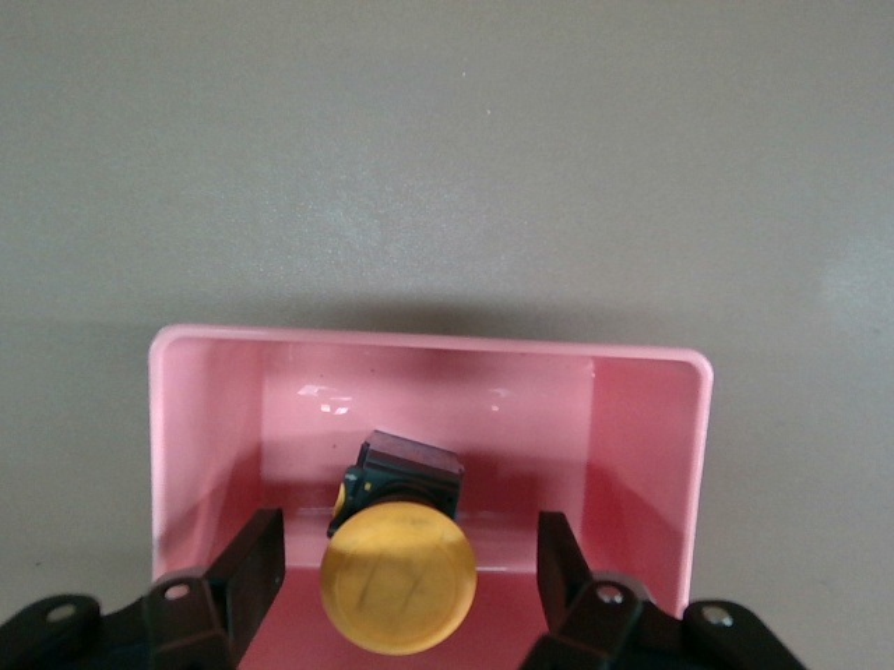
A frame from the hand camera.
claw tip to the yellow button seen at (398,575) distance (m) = 0.03
